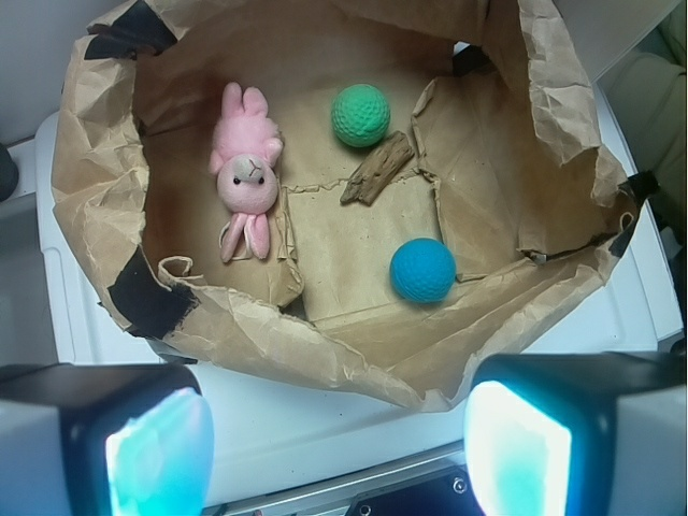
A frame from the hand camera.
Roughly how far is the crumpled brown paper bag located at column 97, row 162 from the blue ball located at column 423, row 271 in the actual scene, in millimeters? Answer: Close to 174 mm.
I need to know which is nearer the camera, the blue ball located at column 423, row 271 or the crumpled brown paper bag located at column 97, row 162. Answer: Going with the crumpled brown paper bag.
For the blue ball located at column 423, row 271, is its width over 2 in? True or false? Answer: false
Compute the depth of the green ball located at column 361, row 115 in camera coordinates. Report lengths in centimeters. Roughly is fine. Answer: The depth is 22 cm.
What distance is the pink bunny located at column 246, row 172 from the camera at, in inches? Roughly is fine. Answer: I'd estimate 8 in.
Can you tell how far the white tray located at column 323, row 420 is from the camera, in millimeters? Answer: Approximately 226 mm.
